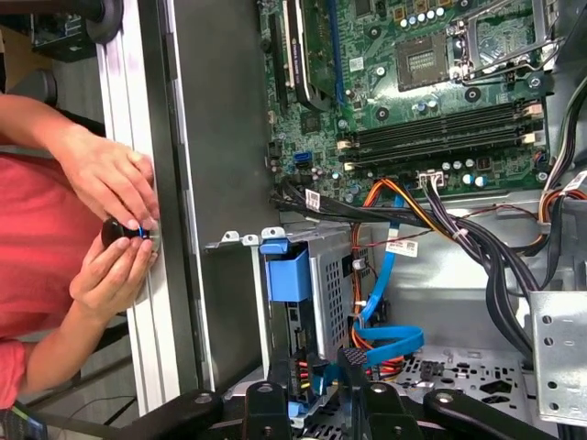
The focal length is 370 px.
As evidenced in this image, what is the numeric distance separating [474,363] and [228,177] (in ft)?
0.88

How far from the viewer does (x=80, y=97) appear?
1.83 metres

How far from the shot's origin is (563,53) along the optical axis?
0.858 feet

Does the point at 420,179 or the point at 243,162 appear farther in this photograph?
the point at 243,162

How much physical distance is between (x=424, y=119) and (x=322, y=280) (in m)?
0.17

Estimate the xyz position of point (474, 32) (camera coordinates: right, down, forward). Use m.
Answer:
(0.148, -0.155, 0.291)

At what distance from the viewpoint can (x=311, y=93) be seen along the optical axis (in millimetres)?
297

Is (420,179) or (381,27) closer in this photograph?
(420,179)

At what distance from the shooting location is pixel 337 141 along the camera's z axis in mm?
356

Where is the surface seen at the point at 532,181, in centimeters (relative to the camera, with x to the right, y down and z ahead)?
(19.0, -3.3, 28.3)

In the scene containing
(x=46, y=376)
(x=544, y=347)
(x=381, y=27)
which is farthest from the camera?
(x=46, y=376)

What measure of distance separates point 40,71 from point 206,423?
2.848 feet

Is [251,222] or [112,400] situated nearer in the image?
[251,222]

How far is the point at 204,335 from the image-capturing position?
0.25 metres

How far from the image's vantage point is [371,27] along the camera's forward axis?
0.33 meters

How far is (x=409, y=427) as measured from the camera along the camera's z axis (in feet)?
0.30

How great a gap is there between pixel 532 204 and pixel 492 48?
130 mm

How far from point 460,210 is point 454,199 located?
0.44 inches

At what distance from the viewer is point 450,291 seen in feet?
1.09

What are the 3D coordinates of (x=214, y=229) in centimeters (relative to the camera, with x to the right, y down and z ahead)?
(-5.8, 0.4, 27.3)

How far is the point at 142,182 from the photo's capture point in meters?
0.48

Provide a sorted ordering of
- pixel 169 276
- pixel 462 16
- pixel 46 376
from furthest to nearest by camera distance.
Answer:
1. pixel 46 376
2. pixel 462 16
3. pixel 169 276

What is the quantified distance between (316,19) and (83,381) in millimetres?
1364
